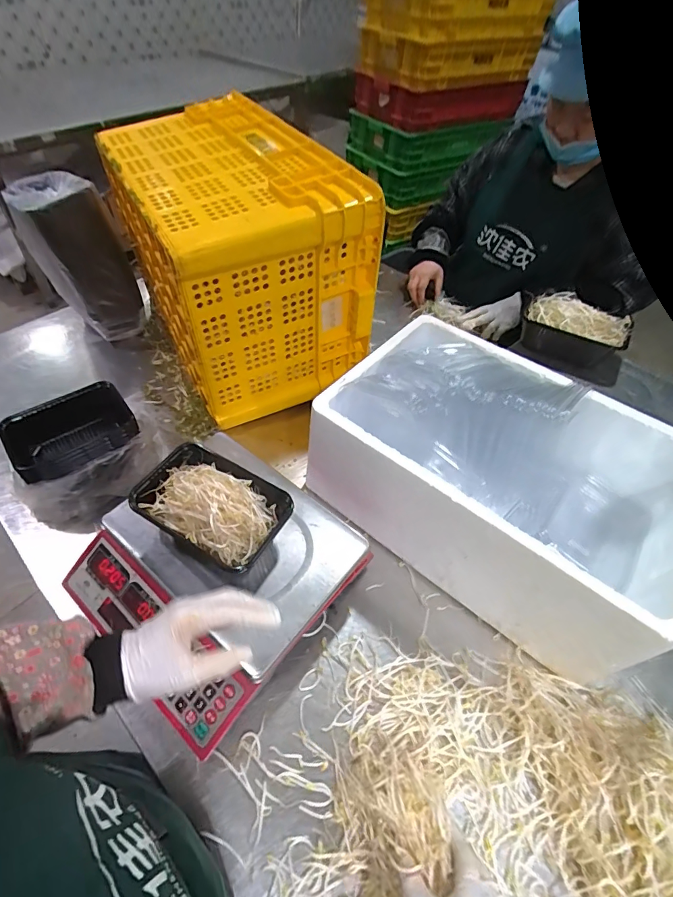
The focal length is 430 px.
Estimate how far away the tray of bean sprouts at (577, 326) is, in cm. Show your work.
Opposite edges: (525, 311), (627, 346)
True size: about 20.3 cm
Size in pixels = sqrt((627 - 525)^2 + (346 - 311)^2) = 108 px
Distance = focal length * true size / size in pixels = 430 * 20.3 / 108 = 80.8 cm
